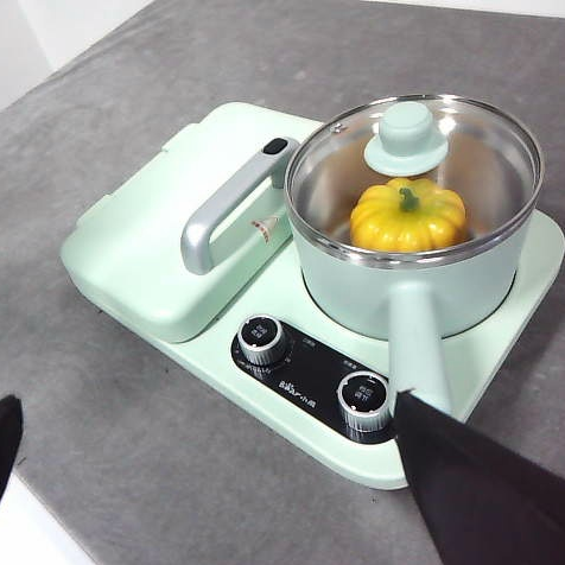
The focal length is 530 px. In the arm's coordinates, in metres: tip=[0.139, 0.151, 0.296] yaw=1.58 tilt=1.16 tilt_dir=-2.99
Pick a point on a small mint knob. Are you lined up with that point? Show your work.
Small mint knob: pixel (408, 135)
Going straight down, the gripper lands: below the picture
Gap right in the picture ≈ 0.093 m
Gap up in the picture ≈ 0.219 m
Picture right, in the arm's axes = (cos(yaw), sin(yaw)) = (cos(1.58), sin(1.58)) = (-0.009, 1.000)
Picture up, in the arm's axes = (-sin(yaw), cos(yaw)) = (-1.000, -0.009)
Move = gap right × picture right + gap up × picture up = 0.093 × (-0.009, 1.000) + 0.219 × (-1.000, -0.009) = (-0.220, 0.091) m
New position = tip + move = (0.139, 0.151) + (-0.220, 0.091) = (-0.081, 0.242) m
Distance to move = √((-0.220)² + 0.091²) = 0.238 m
Lined up (within 0.02 m)? 0.238 ≥ 0.02, so no
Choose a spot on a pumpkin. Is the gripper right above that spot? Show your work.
Pumpkin: pixel (408, 215)
Going straight down, the gripper lands: below the picture
Gap right in the picture ≈ 0.094 m
Gap up in the picture ≈ 0.233 m
Picture right, in the arm's axes = (cos(yaw), sin(yaw)) = (cos(1.58), sin(1.58)) = (-0.009, 1.000)
Picture up, in the arm's axes = (-sin(yaw), cos(yaw)) = (-1.000, -0.009)
Move = gap right × picture right + gap up × picture up = 0.094 × (-0.009, 1.000) + 0.233 × (-1.000, -0.009) = (-0.234, 0.092) m
New position = tip + move = (0.139, 0.151) + (-0.234, 0.092) = (-0.095, 0.243) m
Distance to move = √((-0.234)² + 0.092²) = 0.251 m
Lined up (within 0.02 m)? 0.251 ≥ 0.02, so no
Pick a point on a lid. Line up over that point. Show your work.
Lid: pixel (413, 166)
Going straight down, the gripper lands: below the picture
Gap right in the picture ≈ 0.094 m
Gap up in the picture ≈ 0.214 m
Picture right, in the arm's axes = (cos(yaw), sin(yaw)) = (cos(1.58), sin(1.58)) = (-0.009, 1.000)
Picture up, in the arm's axes = (-sin(yaw), cos(yaw)) = (-1.000, -0.009)
Move = gap right × picture right + gap up × picture up = 0.094 × (-0.009, 1.000) + 0.214 × (-1.000, -0.009) = (-0.215, 0.092) m
New position = tip + move = (0.139, 0.151) + (-0.215, 0.092) = (-0.076, 0.243) m
Distance to move = √((-0.215)² + 0.092²) = 0.234 m
Lined up to begin with (within 0.02 m)? 0.234 ≥ 0.02, so no
